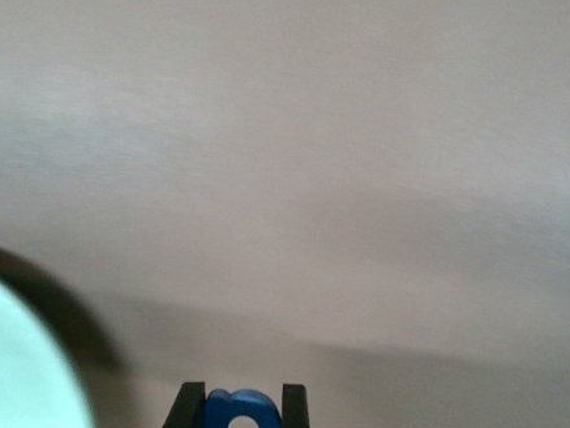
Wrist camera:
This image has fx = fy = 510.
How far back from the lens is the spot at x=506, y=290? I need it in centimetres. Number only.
22.0

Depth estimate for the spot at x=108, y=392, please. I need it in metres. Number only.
0.236

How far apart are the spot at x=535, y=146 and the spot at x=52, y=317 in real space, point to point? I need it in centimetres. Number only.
23.1

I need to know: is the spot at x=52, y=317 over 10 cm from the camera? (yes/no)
Yes.

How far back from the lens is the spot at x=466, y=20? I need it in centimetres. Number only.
21.6

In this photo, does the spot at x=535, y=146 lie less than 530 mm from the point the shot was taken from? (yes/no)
Yes.

